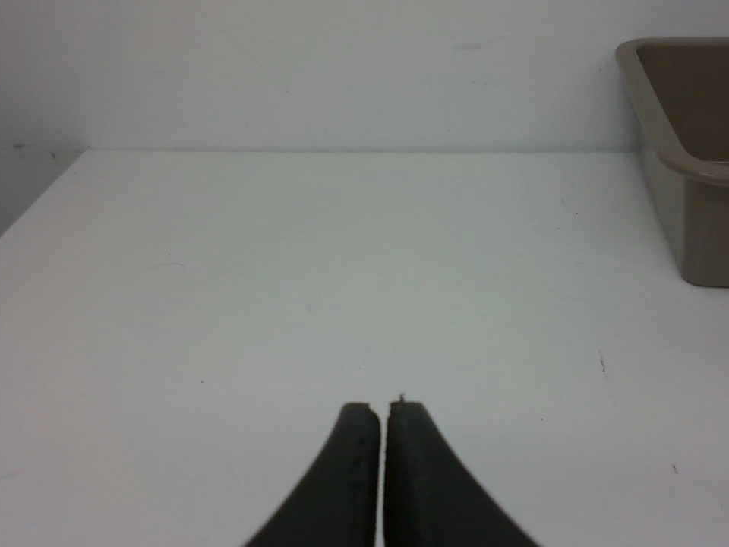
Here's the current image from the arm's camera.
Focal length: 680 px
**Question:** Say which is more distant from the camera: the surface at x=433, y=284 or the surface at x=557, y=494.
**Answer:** the surface at x=433, y=284

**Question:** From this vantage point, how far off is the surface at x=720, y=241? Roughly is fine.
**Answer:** roughly 15 in

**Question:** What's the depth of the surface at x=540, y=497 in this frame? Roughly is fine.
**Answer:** roughly 12 in

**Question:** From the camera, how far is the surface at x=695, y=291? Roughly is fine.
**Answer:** roughly 16 in

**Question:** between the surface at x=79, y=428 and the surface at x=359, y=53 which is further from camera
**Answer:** the surface at x=359, y=53

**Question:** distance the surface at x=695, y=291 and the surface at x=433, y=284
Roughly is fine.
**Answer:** roughly 6 in

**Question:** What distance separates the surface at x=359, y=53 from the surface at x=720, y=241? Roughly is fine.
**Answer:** roughly 12 in

